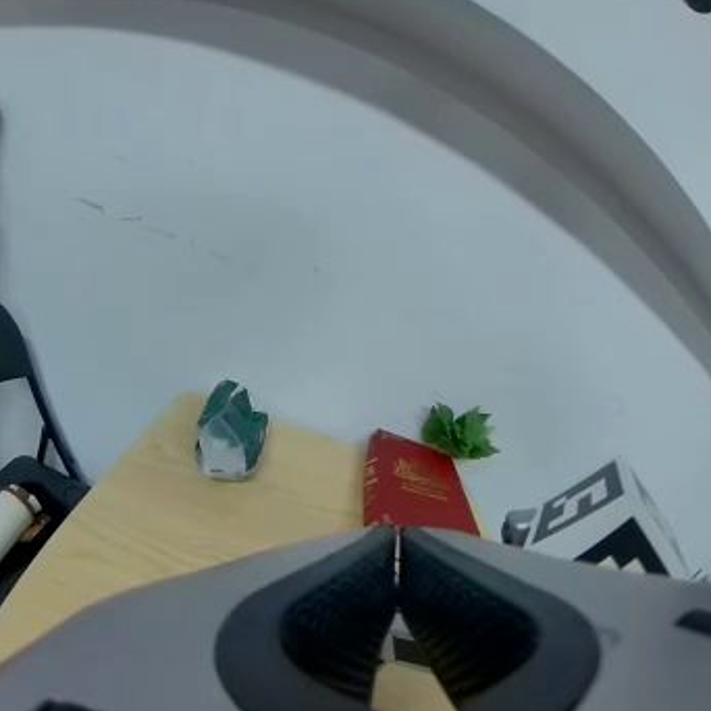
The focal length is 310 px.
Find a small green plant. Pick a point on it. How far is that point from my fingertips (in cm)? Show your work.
Where the fingertips would meet: pixel (420, 516), depth ~ 11.0 cm
Small green plant: pixel (460, 437), depth ~ 64.8 cm
Ahead = object depth - fingertip depth = 64.8 - 11.0 = 53.8 cm
Right of the fingertips ~ 12.2 cm
Down from the fingertips ~ 8.5 cm
Distance = sqrt(ahead**2 + right**2 + down**2) = sqrt(53.8**2 + 12.2**2 + 8.5**2) = 55.8 cm
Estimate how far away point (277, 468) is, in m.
0.464
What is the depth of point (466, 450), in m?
0.647
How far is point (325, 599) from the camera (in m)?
0.066
